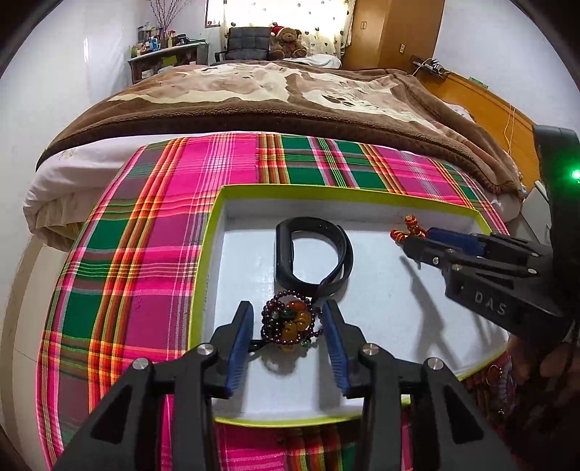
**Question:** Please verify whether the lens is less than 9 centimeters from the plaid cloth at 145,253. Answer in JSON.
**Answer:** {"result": false}

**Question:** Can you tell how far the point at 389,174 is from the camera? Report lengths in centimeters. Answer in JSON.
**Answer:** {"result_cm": 25.4}

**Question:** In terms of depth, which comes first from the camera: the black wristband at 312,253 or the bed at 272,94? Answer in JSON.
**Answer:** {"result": "black wristband"}

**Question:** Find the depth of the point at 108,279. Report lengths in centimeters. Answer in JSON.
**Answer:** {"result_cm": 13.0}

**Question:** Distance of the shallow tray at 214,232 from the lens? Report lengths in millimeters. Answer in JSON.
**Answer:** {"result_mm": 140}

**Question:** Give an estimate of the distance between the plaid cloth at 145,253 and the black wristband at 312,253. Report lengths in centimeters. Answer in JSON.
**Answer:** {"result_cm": 13.0}

